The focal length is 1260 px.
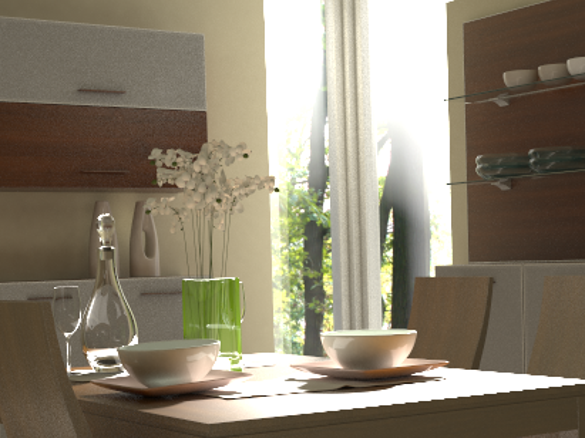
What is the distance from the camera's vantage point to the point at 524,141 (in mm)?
6076

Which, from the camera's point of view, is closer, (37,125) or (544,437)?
(544,437)

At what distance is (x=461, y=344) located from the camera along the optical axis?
3758 millimetres

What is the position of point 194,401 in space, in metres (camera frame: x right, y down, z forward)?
(-0.21, 0.38, 2.63)

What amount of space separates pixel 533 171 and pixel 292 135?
77.7 inches

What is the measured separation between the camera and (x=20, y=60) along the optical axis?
5.95 m

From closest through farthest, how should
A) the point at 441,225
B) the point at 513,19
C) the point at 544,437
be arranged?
1. the point at 544,437
2. the point at 513,19
3. the point at 441,225

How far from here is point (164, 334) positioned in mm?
6281

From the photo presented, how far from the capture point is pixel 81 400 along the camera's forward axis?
108 inches

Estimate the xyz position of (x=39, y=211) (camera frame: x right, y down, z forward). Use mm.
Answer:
(-1261, -36, 6320)

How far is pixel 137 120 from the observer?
6256mm

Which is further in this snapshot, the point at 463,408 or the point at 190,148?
the point at 190,148

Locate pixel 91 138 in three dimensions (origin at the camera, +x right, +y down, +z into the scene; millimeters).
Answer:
(-963, -383, 6120)

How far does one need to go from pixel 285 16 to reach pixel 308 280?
152cm

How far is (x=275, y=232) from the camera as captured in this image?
7206mm

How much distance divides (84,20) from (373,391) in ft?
13.8

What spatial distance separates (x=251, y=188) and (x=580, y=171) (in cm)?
260

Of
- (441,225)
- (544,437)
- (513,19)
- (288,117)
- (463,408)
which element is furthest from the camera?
(288,117)

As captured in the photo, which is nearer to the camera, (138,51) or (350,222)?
(138,51)

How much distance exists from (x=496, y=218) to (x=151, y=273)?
1.74 meters

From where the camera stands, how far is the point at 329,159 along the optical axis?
24.4 feet

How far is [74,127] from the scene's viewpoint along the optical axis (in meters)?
6.08

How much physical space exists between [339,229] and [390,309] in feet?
1.89
